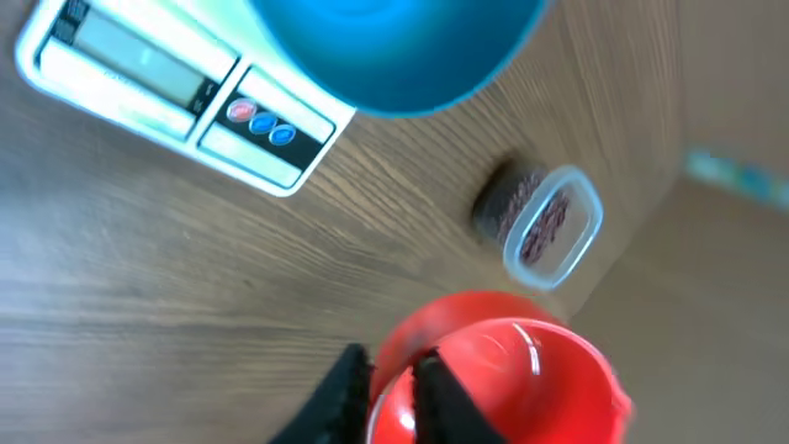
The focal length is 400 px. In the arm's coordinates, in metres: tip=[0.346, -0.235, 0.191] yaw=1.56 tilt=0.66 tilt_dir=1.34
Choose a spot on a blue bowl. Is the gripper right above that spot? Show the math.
Blue bowl: at (401, 54)
Going straight down, the gripper lands at: (191, 133)
Gap right in the image: about 0.109 m
Gap up in the image: about 0.035 m
Image right, in the arm's axes = (cos(yaw), sin(yaw)) = (cos(1.56), sin(1.56)) = (0.011, 1.000)
Image up, in the arm's axes = (-sin(yaw), cos(yaw)) = (-1.000, 0.011)
Move = gap right * image right + gap up * image up = 0.109 * (0.011, 1.000) + 0.035 * (-1.000, 0.011) = (-0.034, 0.109) m
Target = tip + move = (0.346, -0.235) + (-0.034, 0.109) = (0.312, -0.126) m
Length of the move = sqrt((-0.034)^2 + 0.109^2) = 0.114 m
Lined up (within 0.02 m)? 0.114 >= 0.02, so no
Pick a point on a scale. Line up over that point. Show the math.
Scale: at (170, 67)
Going straight down, the gripper lands at: (191, 133)
Gap right in the image: about -0.001 m
Gap up in the image: about 0.035 m
Image right, in the arm's axes = (cos(yaw), sin(yaw)) = (cos(1.56), sin(1.56)) = (0.011, 1.000)
Image up, in the arm's axes = (-sin(yaw), cos(yaw)) = (-1.000, 0.011)
Move = gap right * image right + gap up * image up = -0.001 * (0.011, 1.000) + 0.035 * (-1.000, 0.011) = (-0.035, -0.001) m
Target = tip + move = (0.346, -0.235) + (-0.035, -0.001) = (0.311, -0.236) m
Length of the move = sqrt((-0.035)^2 + (-0.001)^2) = 0.035 m
Lined up to begin with (within 0.02 m)? 0.035 >= 0.02, so no
